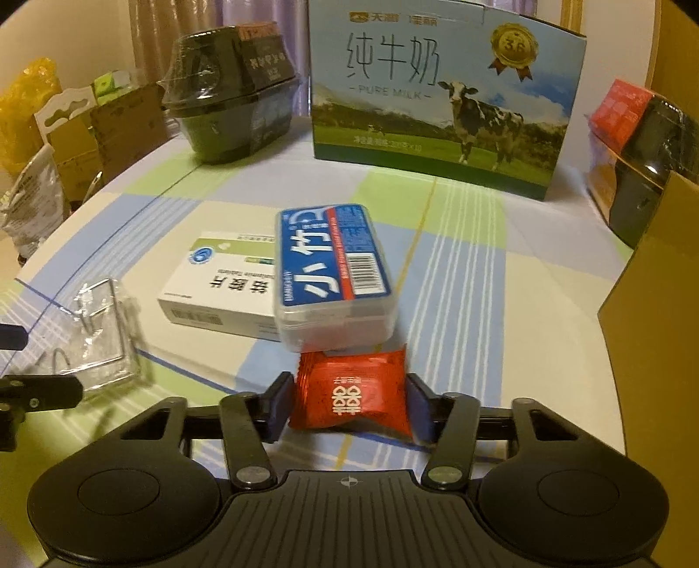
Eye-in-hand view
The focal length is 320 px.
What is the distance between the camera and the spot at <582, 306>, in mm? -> 209 mm.
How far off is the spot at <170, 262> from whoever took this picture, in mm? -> 240 mm.
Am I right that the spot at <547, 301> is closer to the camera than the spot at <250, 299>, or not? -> No.
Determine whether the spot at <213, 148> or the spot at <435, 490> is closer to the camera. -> The spot at <435, 490>.
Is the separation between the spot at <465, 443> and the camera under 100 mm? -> Yes.
